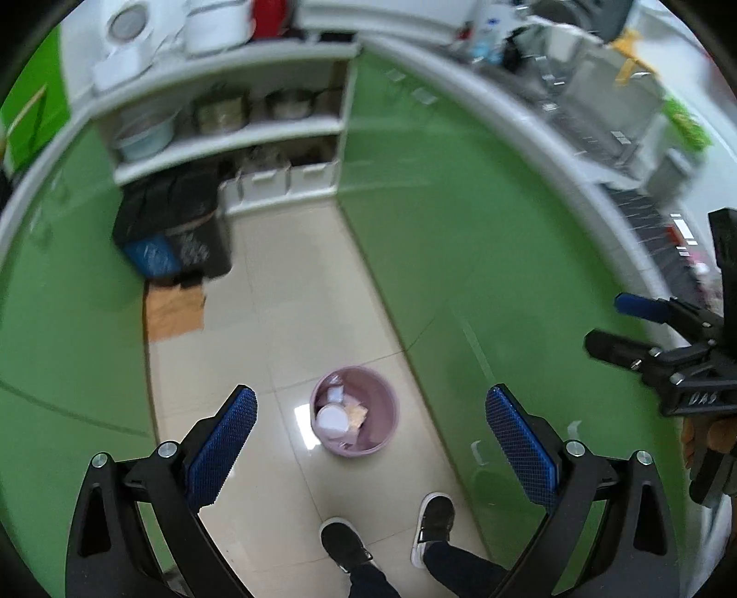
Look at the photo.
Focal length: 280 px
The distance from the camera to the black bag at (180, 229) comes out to 70.8cm.
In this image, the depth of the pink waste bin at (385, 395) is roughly 68.0cm.
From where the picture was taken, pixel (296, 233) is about 116.9cm away.
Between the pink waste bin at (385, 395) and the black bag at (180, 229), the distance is 78.0cm.
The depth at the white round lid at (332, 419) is 74.1cm.
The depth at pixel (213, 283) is 99.5cm.
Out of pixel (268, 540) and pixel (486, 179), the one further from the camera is pixel (268, 540).
